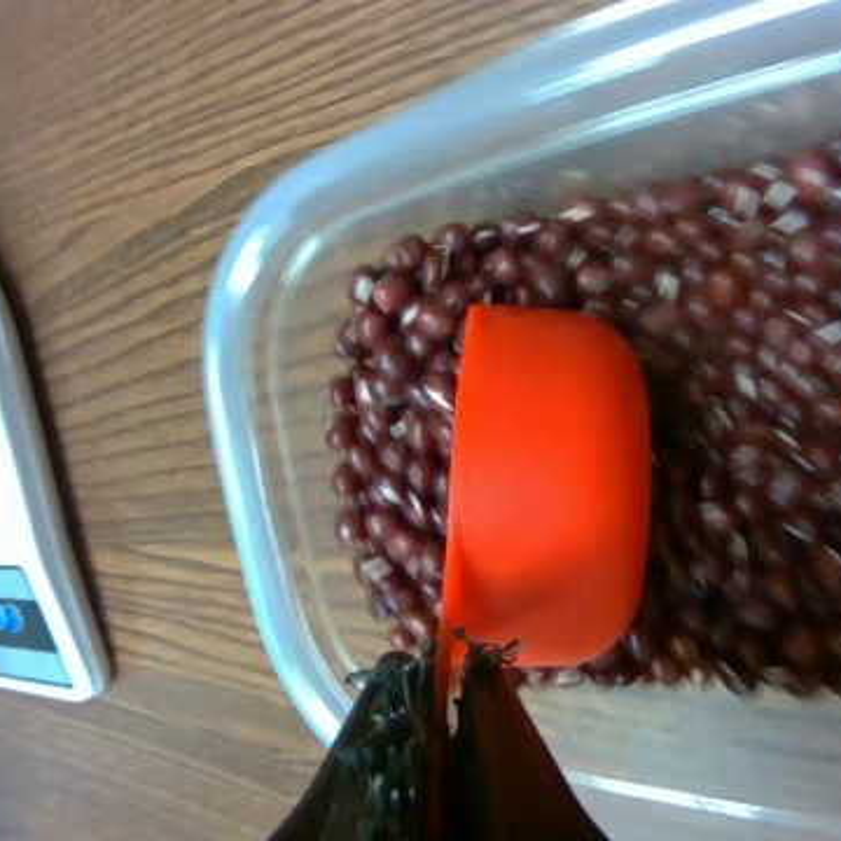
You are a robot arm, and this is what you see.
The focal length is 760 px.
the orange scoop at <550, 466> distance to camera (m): 0.111
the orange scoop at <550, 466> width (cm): 3.0
